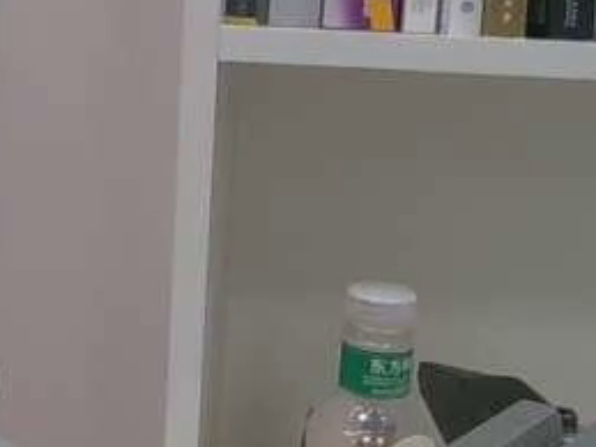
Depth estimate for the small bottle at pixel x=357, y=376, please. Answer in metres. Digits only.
0.495
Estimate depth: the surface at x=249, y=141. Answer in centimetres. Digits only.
67.2
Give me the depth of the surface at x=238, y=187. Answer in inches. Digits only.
26.7
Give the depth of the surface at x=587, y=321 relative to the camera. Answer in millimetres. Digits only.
708
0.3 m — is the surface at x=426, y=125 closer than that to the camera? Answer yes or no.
no
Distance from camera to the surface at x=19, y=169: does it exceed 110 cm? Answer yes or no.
no
